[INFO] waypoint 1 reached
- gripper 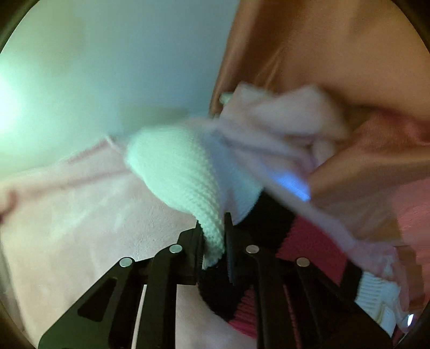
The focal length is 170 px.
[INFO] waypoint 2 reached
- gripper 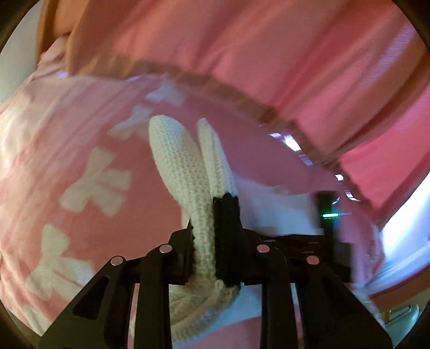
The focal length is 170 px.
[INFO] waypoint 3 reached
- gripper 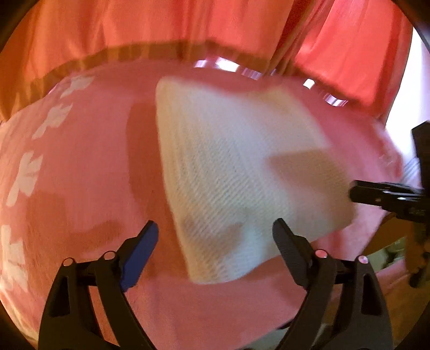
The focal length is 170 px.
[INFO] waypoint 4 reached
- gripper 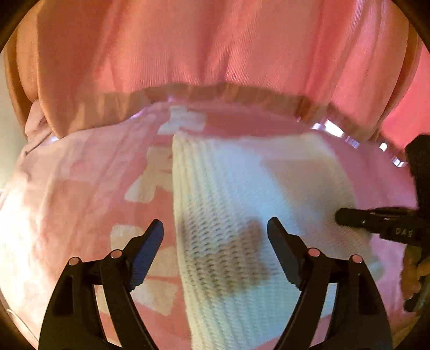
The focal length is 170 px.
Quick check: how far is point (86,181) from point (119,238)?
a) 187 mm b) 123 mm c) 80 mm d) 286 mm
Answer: b)
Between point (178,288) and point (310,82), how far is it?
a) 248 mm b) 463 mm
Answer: b)
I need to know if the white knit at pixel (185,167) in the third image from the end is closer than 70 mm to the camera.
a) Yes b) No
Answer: b)
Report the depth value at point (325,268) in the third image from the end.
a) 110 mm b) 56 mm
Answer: b)
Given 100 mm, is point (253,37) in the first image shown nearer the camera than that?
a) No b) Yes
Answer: a)
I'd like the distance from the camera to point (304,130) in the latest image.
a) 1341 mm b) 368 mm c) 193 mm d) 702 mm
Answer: b)
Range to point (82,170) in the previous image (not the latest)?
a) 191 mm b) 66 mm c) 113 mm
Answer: a)
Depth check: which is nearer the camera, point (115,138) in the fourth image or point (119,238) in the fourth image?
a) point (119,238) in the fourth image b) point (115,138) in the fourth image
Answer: a)
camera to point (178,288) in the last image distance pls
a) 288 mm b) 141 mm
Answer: b)
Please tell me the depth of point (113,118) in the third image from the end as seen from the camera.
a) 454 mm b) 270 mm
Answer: b)
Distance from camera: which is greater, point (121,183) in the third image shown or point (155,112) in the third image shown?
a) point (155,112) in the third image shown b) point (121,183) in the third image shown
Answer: a)
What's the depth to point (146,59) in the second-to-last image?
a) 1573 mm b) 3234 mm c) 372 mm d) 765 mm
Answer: c)
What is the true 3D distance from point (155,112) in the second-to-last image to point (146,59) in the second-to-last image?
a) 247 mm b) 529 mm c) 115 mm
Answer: a)
